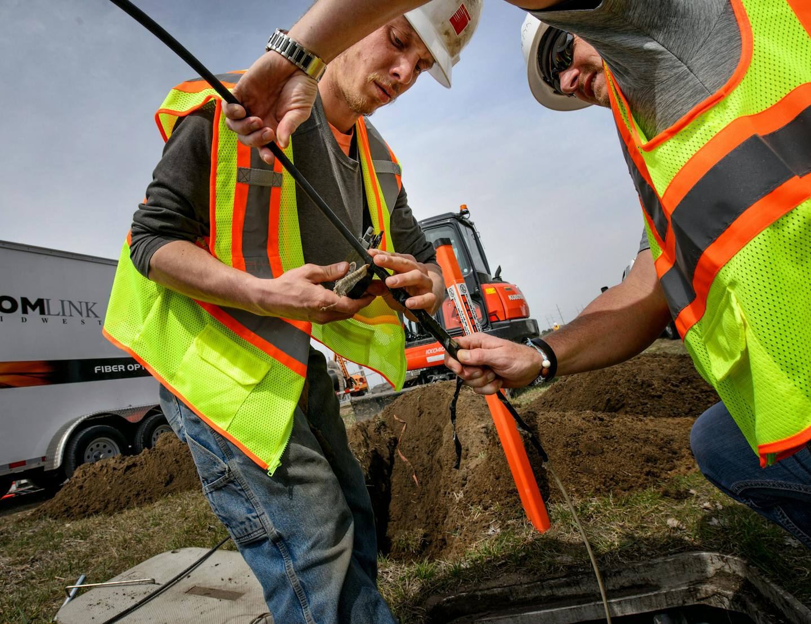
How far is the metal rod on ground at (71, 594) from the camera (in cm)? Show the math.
Endpoints: (85, 574), (60, 609)
Physical span ≈ 24.3 cm
Span in the image = √((85 - 60)² + (609 - 574)²) = 43 px
Focal length ≈ 480 px
Depth = focal length × physical span / span in the image = 480 × 24.3 / 43 = 271.3 cm
